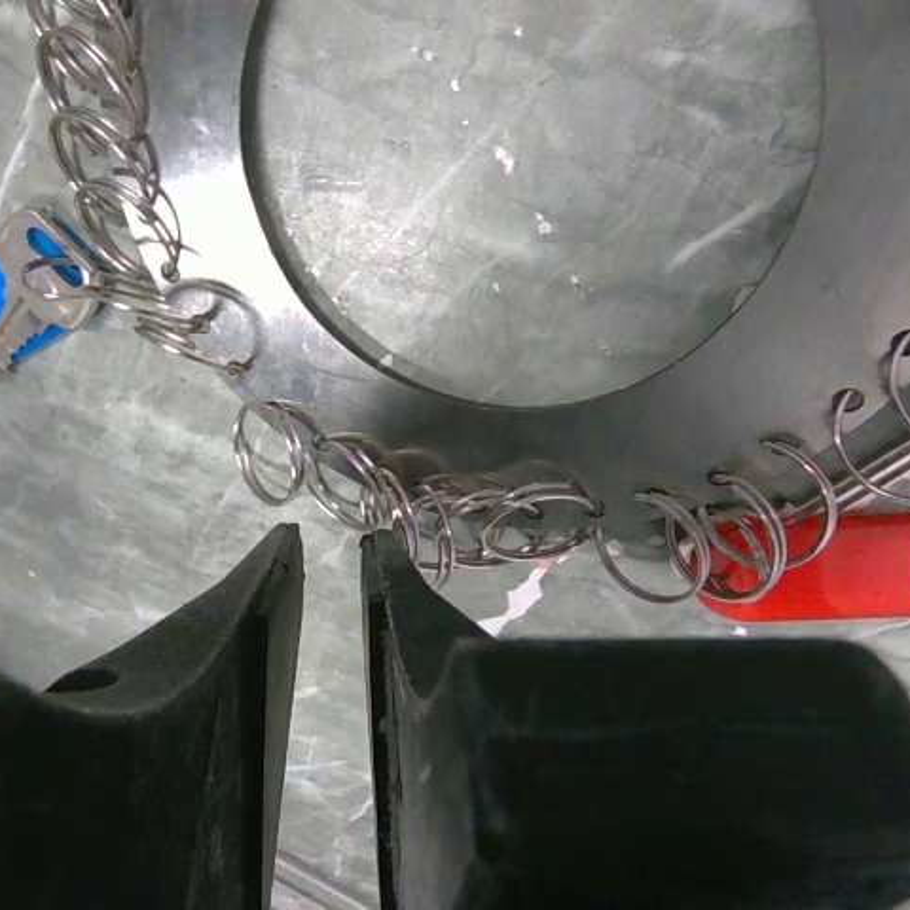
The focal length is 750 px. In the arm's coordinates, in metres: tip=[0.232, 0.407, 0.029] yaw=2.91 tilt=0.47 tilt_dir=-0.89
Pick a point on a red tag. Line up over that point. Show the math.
Red tag: at (884, 569)
Where the gripper would land: (365, 502)
Error right in the image ≈ 0.096 m
Error up in the image ≈ 0.008 m (measured parallel to the ground, though from here the point appears below the landing spot)
Image right, in the arm's axes = (cos(yaw), sin(yaw)) = (cos(2.91), sin(2.91)) = (-0.973, 0.230)
Image up, in the arm's axes = (-sin(yaw), cos(yaw)) = (-0.230, -0.973)
Move = error right × image right + error up × image up = 0.096 × (-0.973, 0.230) + 0.008 × (-0.230, -0.973) = (-0.095, 0.014) m
New position = tip + move = (0.232, 0.407) + (-0.095, 0.014) = (0.137, 0.421) m
Length of the move = √((-0.095)² + 0.014²) = 0.096 m
Lined up already (within 0.02 m)? 0.096 ≥ 0.02, so no
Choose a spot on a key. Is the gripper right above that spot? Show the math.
Key: at (46, 266)
Where the gripper would land: (365, 502)
Error right in the image ≈ -0.071 m
Error up in the image ≈ 0.042 m
Image right, in the arm's axes = (cos(yaw), sin(yaw)) = (cos(2.91), sin(2.91)) = (-0.973, 0.230)
Image up, in the arm's axes = (-sin(yaw), cos(yaw)) = (-0.230, -0.973)
Move = error right × image right + error up × image up = -0.071 × (-0.973, 0.230) + 0.042 × (-0.230, -0.973) = (0.059, -0.057) m
New position = tip + move = (0.232, 0.407) + (0.059, -0.057) = (0.291, 0.350) m
Length of the move = √(0.059² + (-0.057)²) = 0.082 m
Lined up (within 0.02 m)? 0.082 ≥ 0.02, so no
